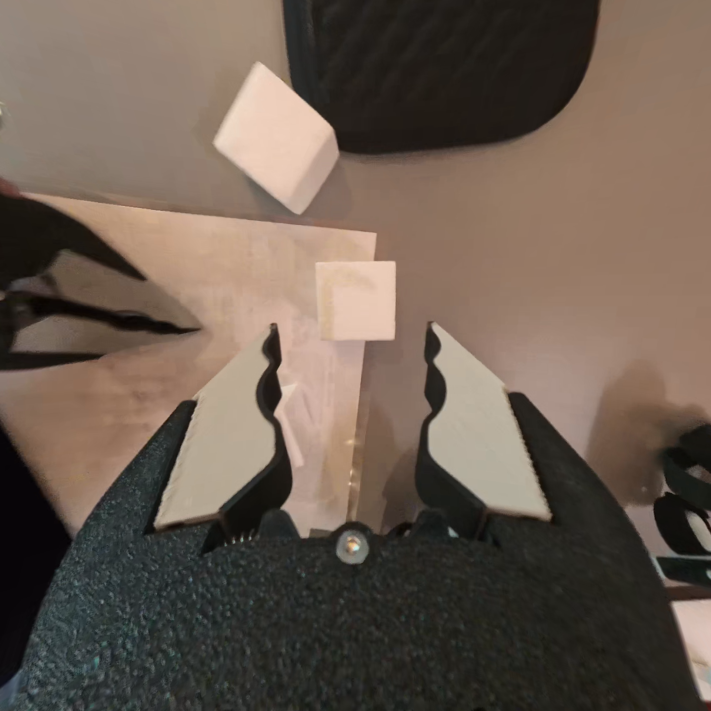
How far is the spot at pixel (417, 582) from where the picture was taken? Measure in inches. 1.9 inches
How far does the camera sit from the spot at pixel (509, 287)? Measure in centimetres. 23.2 centimetres
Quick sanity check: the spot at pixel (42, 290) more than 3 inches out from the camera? yep
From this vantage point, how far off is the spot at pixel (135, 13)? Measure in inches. 7.5 inches
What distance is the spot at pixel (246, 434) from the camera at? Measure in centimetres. 7.7 centimetres
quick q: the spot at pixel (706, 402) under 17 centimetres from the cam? nope
